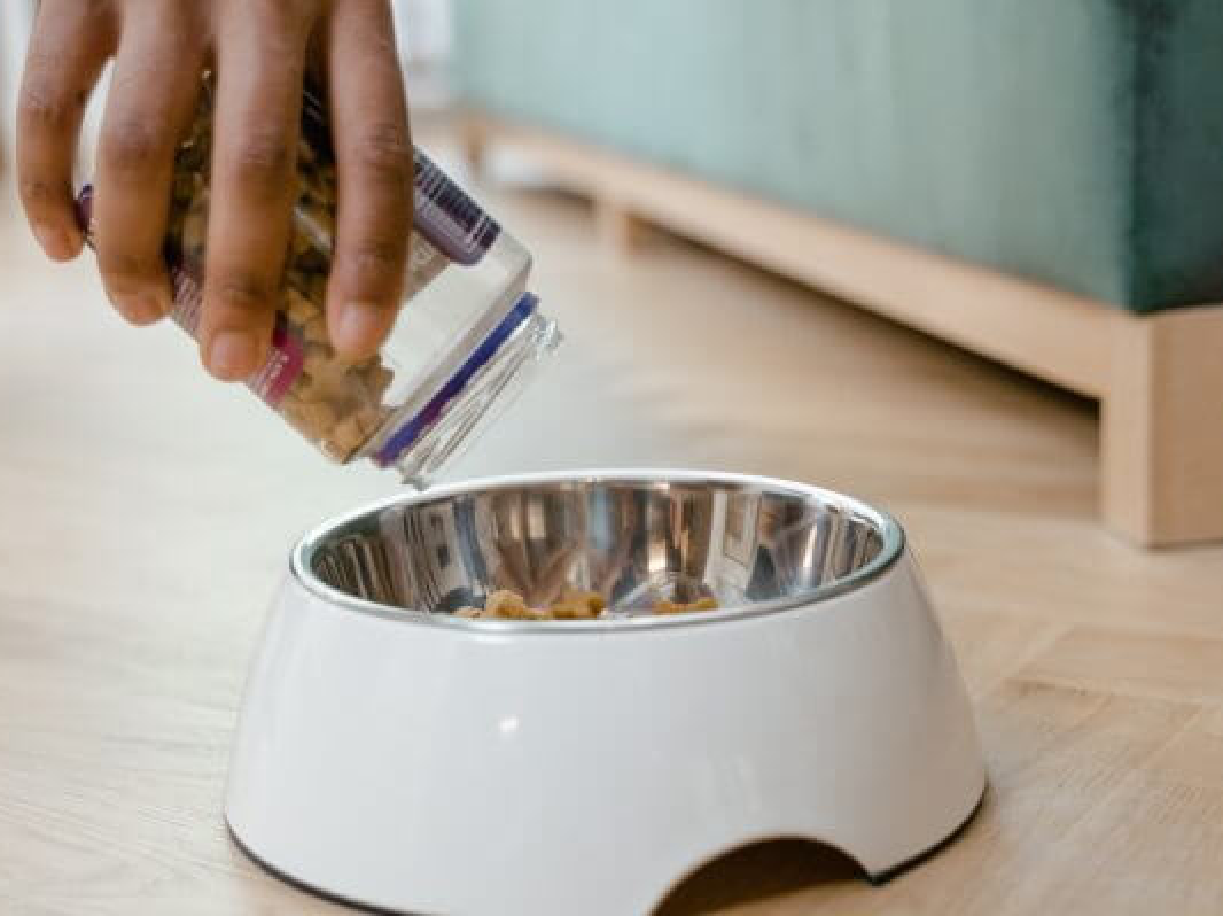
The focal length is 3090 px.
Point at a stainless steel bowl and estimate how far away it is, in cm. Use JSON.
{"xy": [600, 549], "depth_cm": 74.8}
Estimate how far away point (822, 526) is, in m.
0.717
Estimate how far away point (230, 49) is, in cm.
57.6
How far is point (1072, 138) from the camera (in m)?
0.866
